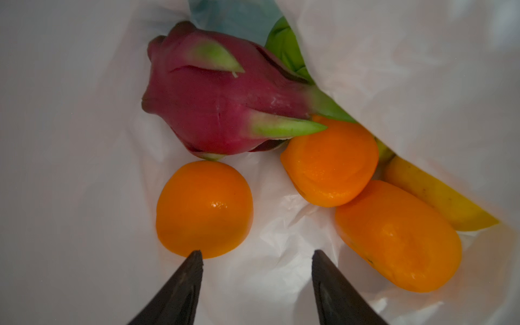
Query: If a laser pointer held at the dragon fruit near column 219, row 95 put its dot on the yellow fruit near column 433, row 202, in which direction across the image was it shining, left or right?
Result: right
Query: If the image were wrongly displayed as its mirror image, which way would one look from the yellow fruit near column 433, row 202 to find the dragon fruit near column 219, row 95, right or left?
Result: right
Query: A scanner reads this picture one horizontal line at a time, beginning with the top line. Which of the dragon fruit near column 219, row 95 or the yellow fruit near column 433, row 202 does it reach first?
Result: the dragon fruit
